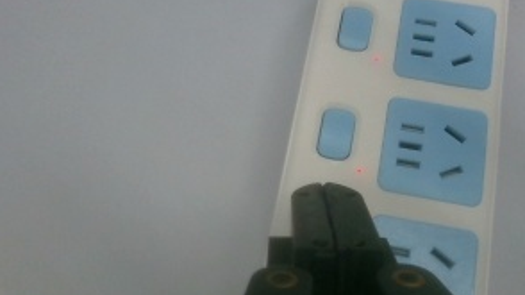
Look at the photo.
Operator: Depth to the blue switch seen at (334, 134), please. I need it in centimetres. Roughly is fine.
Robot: 14 centimetres or so.
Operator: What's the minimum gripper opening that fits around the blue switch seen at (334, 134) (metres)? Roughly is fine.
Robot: About 0.01 metres across.
